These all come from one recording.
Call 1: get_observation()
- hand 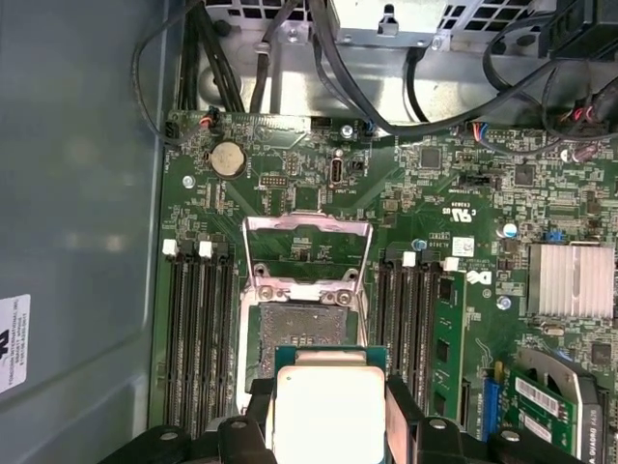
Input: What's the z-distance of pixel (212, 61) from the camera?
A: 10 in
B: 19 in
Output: A
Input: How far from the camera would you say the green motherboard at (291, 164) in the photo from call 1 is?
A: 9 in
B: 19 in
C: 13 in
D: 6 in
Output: A
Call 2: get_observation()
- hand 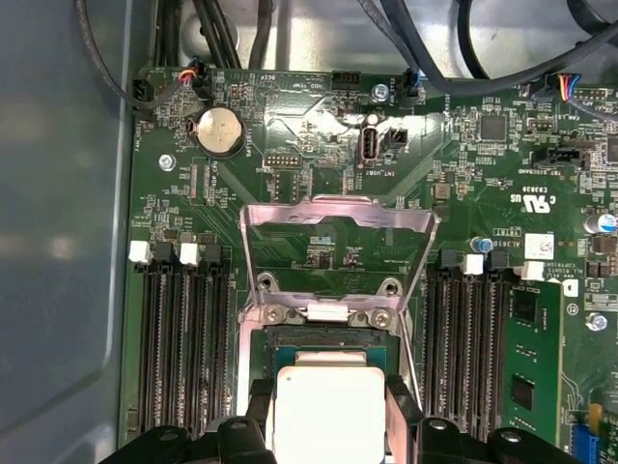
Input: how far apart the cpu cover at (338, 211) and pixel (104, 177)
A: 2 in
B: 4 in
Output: B
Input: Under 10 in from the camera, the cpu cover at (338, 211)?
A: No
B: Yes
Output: B
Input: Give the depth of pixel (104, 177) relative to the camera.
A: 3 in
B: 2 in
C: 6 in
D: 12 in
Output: C
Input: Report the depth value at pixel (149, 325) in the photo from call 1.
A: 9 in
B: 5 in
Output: A
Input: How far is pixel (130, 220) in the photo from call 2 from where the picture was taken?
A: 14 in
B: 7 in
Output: B
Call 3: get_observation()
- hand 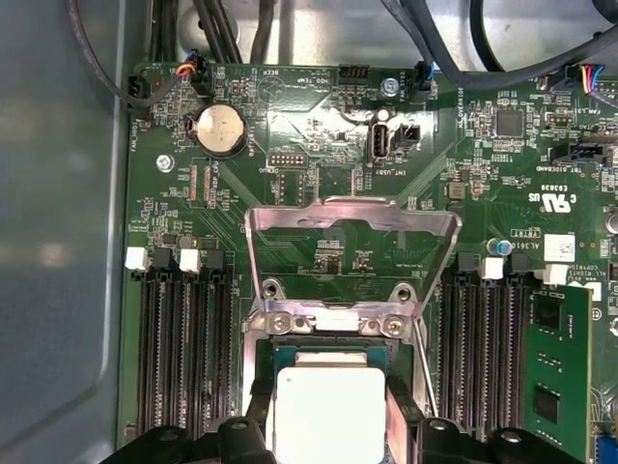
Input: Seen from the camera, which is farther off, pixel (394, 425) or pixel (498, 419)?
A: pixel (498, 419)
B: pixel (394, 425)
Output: A
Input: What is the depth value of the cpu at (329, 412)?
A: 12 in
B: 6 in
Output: B
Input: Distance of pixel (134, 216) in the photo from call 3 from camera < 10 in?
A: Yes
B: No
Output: A
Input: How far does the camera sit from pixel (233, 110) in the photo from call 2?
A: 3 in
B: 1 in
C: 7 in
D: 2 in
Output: C
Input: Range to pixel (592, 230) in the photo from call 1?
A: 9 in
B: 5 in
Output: A
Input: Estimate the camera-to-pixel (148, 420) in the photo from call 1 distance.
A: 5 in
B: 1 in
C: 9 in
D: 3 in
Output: C
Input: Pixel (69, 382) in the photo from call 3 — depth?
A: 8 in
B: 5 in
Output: B
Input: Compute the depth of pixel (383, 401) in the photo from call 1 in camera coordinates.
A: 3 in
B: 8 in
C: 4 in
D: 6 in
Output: D
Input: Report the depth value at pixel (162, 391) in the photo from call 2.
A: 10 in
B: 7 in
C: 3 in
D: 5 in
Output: B
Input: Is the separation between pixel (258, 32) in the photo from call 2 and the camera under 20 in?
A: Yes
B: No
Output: A
